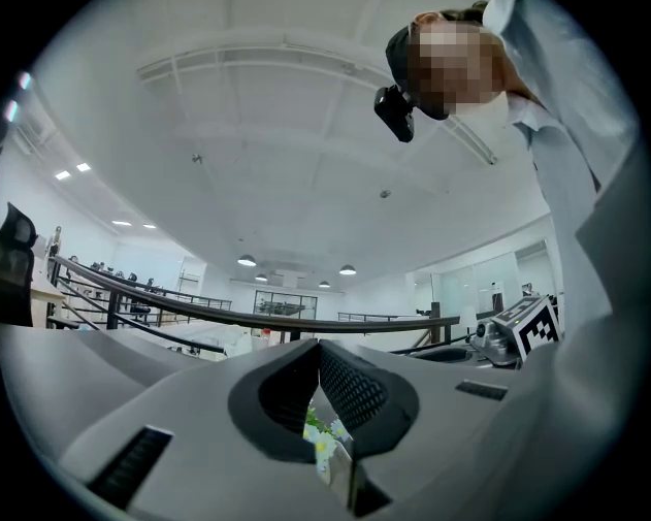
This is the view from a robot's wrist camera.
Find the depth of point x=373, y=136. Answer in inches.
77.7 in
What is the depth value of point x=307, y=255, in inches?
243.2 in
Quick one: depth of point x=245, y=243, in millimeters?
5368 mm
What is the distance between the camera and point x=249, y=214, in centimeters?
397.5 cm
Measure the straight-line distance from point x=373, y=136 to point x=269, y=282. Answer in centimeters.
617.9 cm
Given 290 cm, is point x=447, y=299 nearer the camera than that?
No
